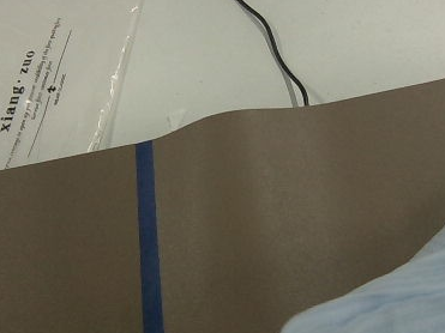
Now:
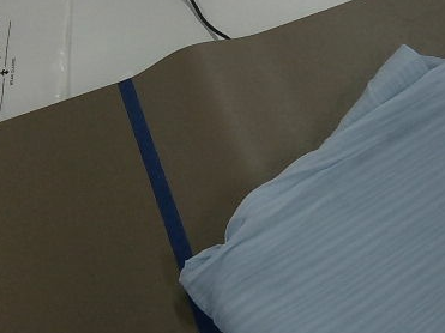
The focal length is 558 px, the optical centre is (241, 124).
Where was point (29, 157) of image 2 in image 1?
[15, 223]
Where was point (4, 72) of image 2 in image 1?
[51, 89]
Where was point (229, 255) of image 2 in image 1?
out of view
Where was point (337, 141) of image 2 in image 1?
[392, 295]
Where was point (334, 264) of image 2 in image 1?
out of view
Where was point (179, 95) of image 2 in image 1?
[203, 174]
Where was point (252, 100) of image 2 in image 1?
[294, 198]
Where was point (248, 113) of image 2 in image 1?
[285, 216]
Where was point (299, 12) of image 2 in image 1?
[396, 63]
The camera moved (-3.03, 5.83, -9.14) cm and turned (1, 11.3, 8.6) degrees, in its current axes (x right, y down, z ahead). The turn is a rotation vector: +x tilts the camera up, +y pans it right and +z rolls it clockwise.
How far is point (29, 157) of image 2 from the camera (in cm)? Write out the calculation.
Match in image 1: (15, 223)
Lens distortion: small
Without the rotation = (15, 223) rotated by (-1, -11.3, -8.6) degrees = (-106, 289)
Parallax in x = -106 - 29 = -135 px
Pixels from centre = -106 - 241 = -347 px
Depth = (focal length * move right - pixels from centre * move ahead) / parallax = (558 * (-3.03) - (-347) * (-9.14)) / (-135) = (-1690.74 - 3171.58) / (-135) = -4862.32 / (-135) = 36.0 cm
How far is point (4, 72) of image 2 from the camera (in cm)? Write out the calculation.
Match in image 1: (51, 89)
Lens distortion: small
Without the rotation = (51, 89) rotated by (-1, -11.3, -8.6) degrees = (-85, 136)
Parallax in x = -85 - 4 = -89 px
Pixels from centre = -85 - 241 = -326 px
Depth = (focal length * move right - pixels from centre * move ahead) / parallax = (558 * (-3.03) - (-326) * (-9.14)) / (-89) = (-1690.74 - 2979.64) / (-89) = -4670.38 / (-89) = 52.5 cm
